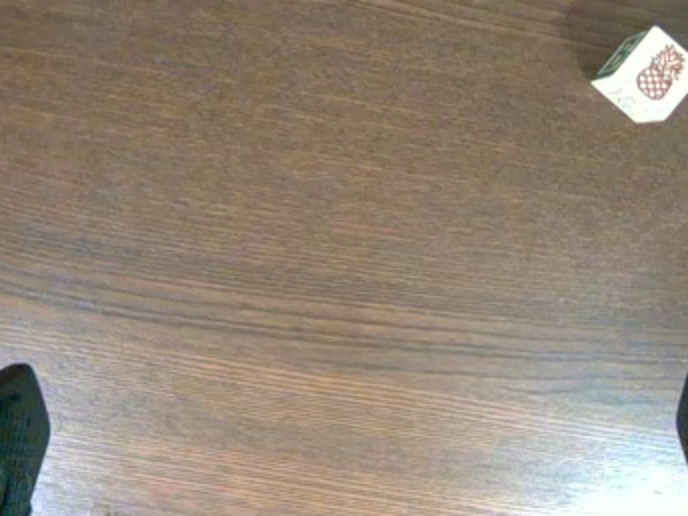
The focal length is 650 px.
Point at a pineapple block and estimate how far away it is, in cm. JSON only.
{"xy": [649, 77], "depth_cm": 28.2}
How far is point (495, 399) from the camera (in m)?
0.31
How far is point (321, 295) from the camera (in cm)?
31.1
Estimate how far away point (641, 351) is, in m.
0.32
